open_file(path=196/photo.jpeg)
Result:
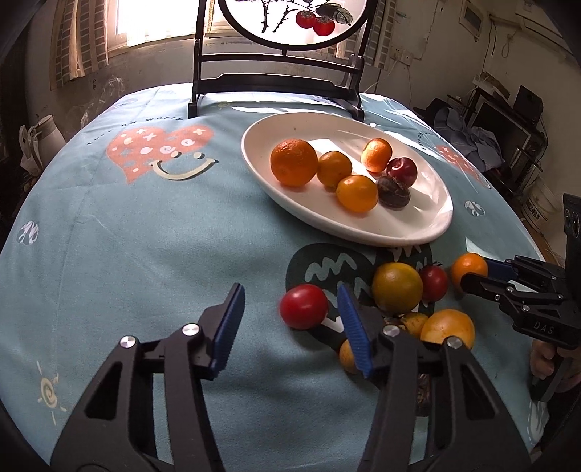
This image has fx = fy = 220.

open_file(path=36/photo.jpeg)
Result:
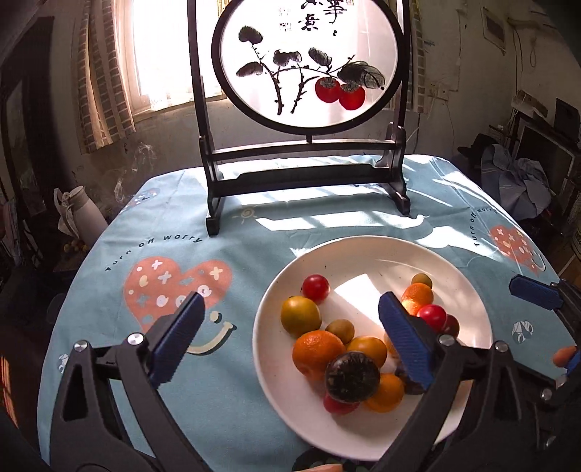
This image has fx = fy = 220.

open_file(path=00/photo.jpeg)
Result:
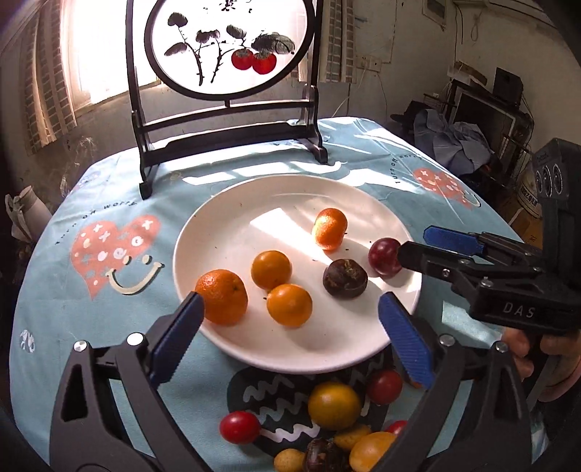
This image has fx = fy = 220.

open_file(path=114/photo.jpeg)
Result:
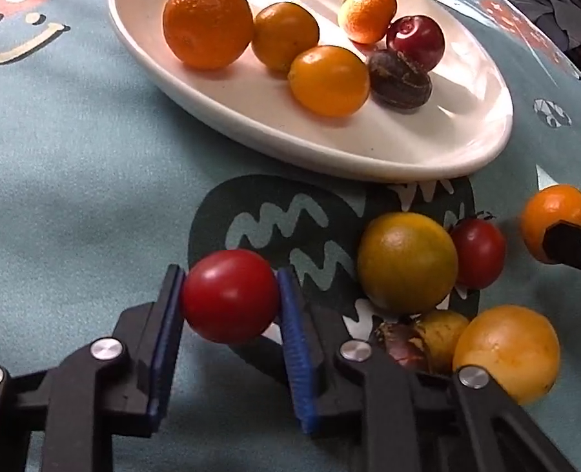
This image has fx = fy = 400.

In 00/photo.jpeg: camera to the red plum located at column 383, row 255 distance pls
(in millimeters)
187 mm
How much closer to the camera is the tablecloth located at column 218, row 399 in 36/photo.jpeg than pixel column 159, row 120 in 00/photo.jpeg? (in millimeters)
160 mm
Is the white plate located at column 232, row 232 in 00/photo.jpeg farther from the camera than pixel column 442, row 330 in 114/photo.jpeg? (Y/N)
Y
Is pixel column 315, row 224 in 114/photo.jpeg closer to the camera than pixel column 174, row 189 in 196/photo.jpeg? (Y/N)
Y
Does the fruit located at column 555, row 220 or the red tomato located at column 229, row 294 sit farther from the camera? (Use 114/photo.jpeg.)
the fruit
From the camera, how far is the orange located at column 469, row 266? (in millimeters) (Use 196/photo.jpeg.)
151 mm
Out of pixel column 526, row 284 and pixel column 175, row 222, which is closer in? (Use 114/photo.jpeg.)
pixel column 175, row 222
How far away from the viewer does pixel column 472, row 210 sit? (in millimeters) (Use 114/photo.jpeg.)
194 mm
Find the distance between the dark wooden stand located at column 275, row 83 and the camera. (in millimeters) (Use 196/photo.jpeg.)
390 mm
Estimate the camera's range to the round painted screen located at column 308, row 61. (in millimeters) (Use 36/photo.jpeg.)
265 mm
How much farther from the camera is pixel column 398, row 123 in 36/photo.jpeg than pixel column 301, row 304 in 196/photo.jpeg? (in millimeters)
206 mm
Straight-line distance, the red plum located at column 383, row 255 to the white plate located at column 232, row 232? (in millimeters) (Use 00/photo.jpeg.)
172 mm
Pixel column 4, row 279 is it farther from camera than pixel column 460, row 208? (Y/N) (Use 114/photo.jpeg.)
N
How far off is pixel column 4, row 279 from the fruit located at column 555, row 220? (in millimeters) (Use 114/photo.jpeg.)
227 mm
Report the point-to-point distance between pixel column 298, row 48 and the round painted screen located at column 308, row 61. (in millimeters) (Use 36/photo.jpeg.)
27 mm
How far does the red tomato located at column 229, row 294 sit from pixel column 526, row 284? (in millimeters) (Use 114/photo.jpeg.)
165 mm
